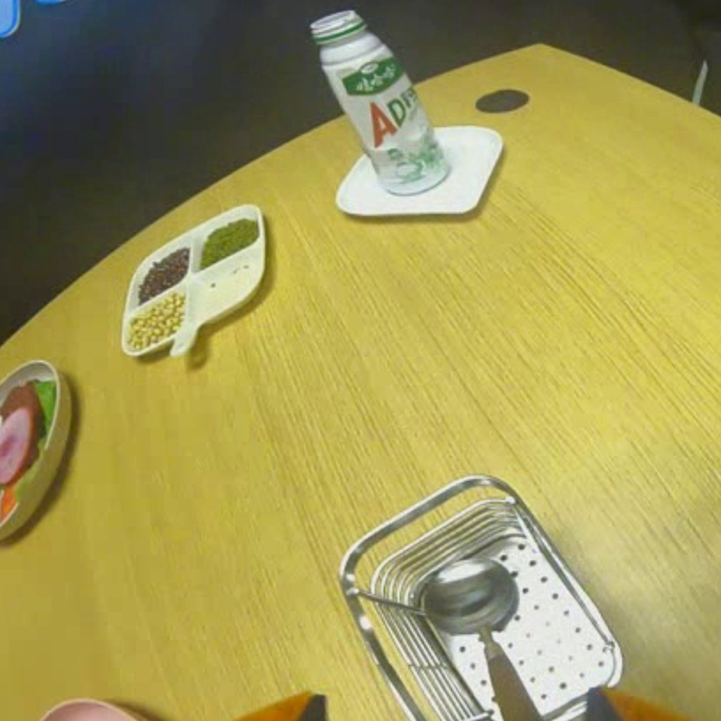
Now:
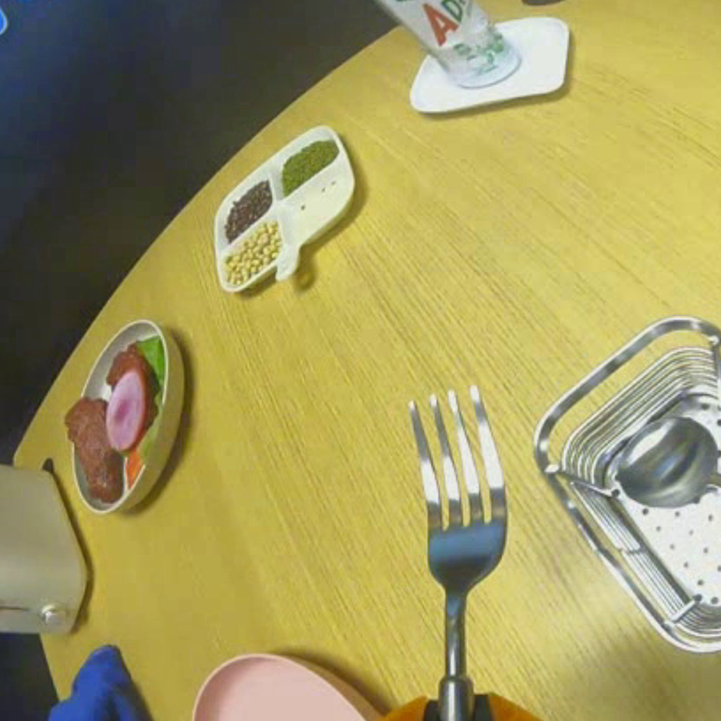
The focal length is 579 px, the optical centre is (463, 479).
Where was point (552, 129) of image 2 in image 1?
[452, 252]
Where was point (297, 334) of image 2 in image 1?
[178, 410]
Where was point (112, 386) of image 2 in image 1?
[2, 417]
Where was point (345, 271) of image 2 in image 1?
[234, 358]
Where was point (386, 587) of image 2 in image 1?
[218, 662]
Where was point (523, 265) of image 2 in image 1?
[390, 386]
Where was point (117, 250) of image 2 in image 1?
[40, 279]
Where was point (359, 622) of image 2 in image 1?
[191, 689]
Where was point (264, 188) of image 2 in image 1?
[183, 256]
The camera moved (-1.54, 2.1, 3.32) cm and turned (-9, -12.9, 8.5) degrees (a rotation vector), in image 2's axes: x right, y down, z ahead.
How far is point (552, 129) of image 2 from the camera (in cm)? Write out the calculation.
Same point in image 1: (452, 252)
Lens distortion: too large to triangulate
Depth by eye ~ 33.1 cm
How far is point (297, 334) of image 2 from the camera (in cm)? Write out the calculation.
Same point in image 1: (178, 410)
Lens distortion: too large to triangulate
Depth by eye ~ 41.2 cm
